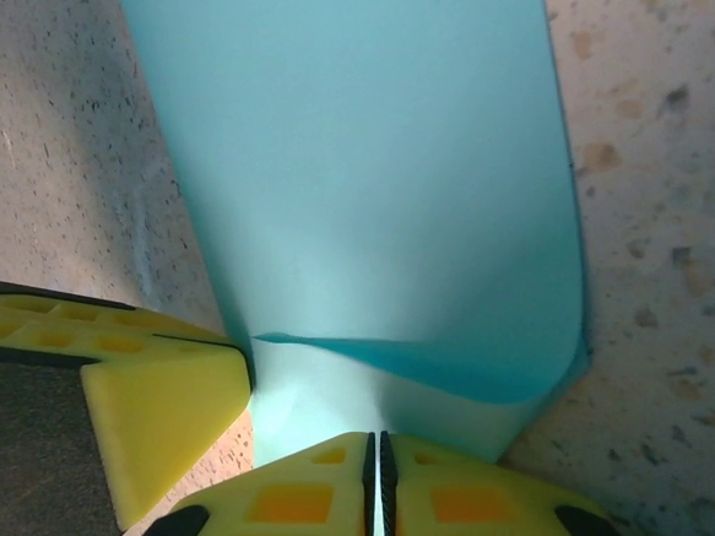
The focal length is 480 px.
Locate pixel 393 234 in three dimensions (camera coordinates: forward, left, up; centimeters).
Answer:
(7.8, -0.6, 0.5)

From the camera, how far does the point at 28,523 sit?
0.087 metres

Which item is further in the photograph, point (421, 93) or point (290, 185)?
point (290, 185)

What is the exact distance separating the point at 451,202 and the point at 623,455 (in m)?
0.041

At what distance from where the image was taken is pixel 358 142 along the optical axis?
7.8 centimetres

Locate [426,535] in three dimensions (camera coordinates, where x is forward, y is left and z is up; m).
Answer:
(0.055, -0.008, -0.031)

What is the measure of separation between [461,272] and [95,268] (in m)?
0.172

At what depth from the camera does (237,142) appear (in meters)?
0.102

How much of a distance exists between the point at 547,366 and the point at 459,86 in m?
0.040

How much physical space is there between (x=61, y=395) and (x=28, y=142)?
171 mm

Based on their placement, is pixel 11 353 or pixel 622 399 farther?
pixel 11 353

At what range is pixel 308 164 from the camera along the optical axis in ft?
0.289

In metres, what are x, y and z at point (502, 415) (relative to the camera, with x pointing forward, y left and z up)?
(0.072, -0.022, -0.023)

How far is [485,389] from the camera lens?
73mm

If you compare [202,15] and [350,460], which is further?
[202,15]

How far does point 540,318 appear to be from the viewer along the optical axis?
0.209 ft

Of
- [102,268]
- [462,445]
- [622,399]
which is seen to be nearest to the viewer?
[622,399]

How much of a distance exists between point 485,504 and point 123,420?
0.219 ft

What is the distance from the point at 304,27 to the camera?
80mm

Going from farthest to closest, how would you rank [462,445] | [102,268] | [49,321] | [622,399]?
[102,268] > [49,321] > [462,445] > [622,399]

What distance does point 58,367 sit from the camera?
0.085 metres

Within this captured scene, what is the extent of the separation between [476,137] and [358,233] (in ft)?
0.092

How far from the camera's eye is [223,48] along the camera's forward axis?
0.096 m
